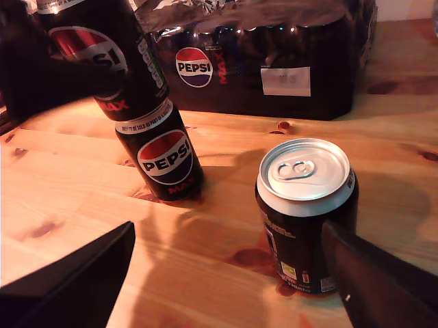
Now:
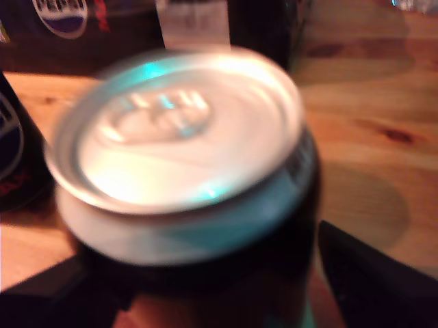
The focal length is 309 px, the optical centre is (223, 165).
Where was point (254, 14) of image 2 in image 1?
[328, 73]
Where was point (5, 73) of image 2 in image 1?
hidden
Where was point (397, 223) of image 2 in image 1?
[422, 213]
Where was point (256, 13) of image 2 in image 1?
[330, 73]
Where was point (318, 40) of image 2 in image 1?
[377, 78]
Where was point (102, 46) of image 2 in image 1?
[220, 93]
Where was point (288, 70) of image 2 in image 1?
[352, 106]
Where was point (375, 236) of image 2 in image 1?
[406, 220]
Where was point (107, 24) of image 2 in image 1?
[225, 80]
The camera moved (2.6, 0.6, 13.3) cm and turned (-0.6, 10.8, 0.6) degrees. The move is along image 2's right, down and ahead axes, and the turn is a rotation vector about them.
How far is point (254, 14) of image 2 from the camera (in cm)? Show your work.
Match in image 1: (328, 73)
Lens distortion: small
Corrected for the turn = (328, 73) rotated by (0.6, -10.8, -0.6) degrees = (266, 73)
Shift in y = 73 - 14 = 59 px
Pixels from centre = 73 - 165 = -92 px
Depth = (focal length × move down - pixels from centre × move ahead) / shift = (309 × 0.6 - (-92) × 13.3) / 59 = (185.4 - (-1223.6)) / 59 = 1409 / 59 = 23.9 cm
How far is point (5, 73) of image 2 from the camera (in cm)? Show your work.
Match in image 1: hidden, so can't triangulate
Estimated depth ≈ 35.3 cm
